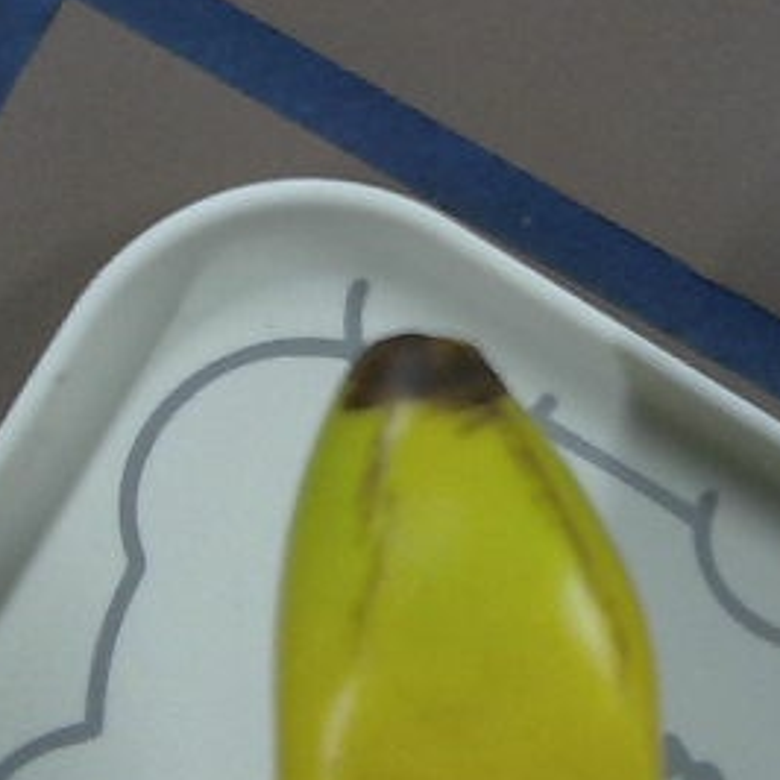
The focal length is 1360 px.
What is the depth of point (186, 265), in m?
0.174
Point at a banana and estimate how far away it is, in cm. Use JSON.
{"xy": [470, 746], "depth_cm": 11.5}
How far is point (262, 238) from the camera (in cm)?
17.6
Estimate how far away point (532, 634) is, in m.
0.118
